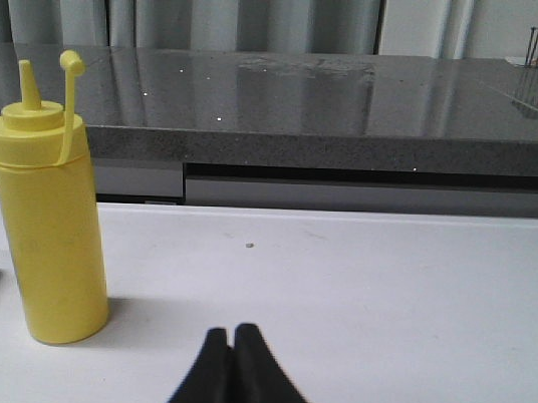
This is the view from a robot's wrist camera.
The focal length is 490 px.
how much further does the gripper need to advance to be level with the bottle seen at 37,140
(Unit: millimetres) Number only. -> 201
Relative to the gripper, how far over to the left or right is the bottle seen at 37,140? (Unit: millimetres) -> left 122
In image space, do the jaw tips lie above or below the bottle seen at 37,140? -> below
